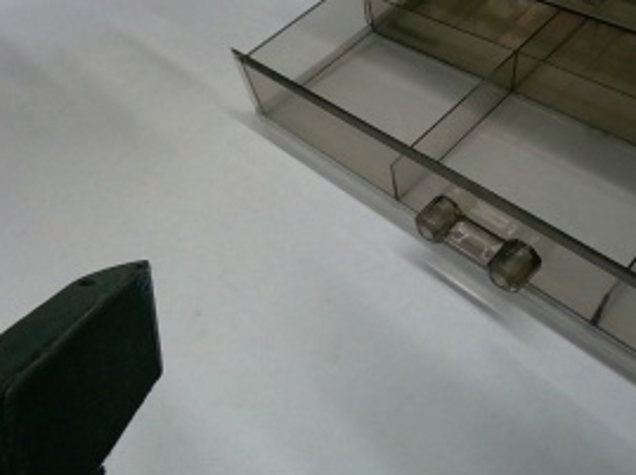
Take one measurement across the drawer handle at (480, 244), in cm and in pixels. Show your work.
Physical size ≈ 3.5 cm
Edge pixels: (425, 208), (530, 276)
Size in pixels = √((530 - 425)² + (276 - 208)²) = 125 px
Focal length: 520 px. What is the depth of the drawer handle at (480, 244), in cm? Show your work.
Distance = focal length × physical size / size in pixels = 520 × 3.5 / 125 = 14.6 cm
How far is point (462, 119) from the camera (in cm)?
18.0
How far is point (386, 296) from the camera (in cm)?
15.2
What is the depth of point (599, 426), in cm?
12.3
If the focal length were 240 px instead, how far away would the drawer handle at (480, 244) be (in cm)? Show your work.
Distance = focal length × physical size / size in pixels = 240 × 3.5 / 125 = 6.7 cm
